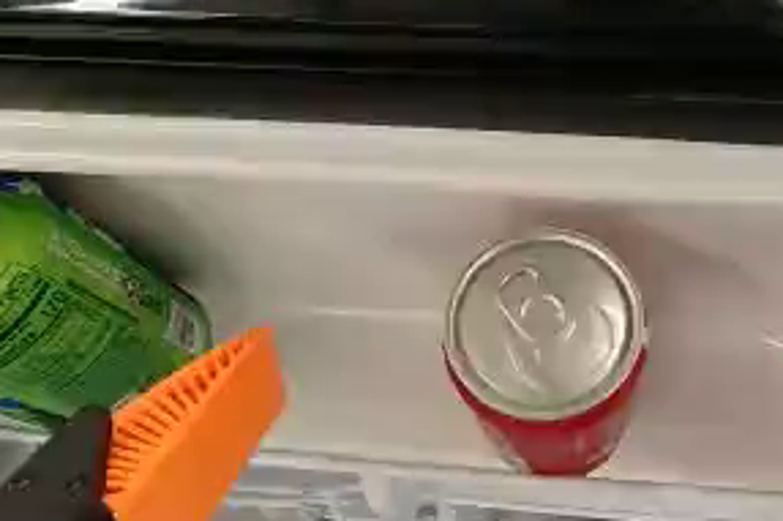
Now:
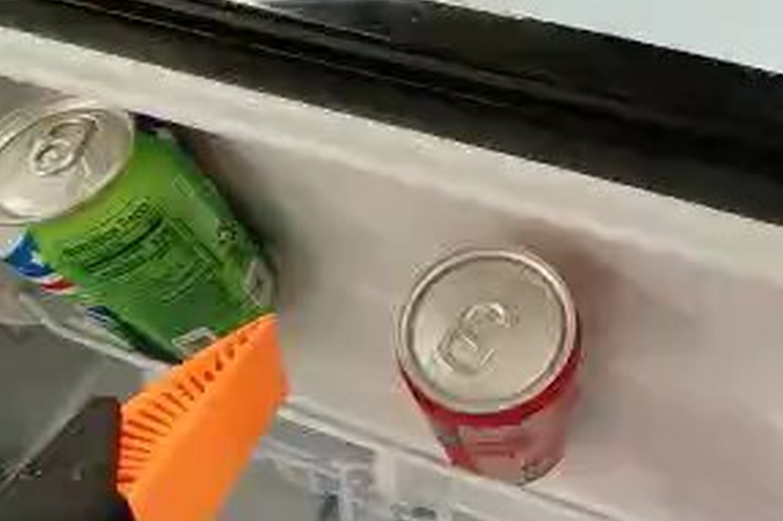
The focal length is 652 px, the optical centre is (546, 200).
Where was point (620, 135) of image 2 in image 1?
moved
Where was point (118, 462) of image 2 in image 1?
on the gripper
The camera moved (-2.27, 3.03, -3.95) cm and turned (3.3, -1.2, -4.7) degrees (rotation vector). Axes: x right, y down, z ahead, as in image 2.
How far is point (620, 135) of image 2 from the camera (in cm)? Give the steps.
In image 1: it moved, so can't triangulate
Depth by eye ≈ 17.0 cm
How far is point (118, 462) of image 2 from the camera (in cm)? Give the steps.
In image 1: it moves with the camera, so can't triangulate
Depth by eye ≈ 12.0 cm
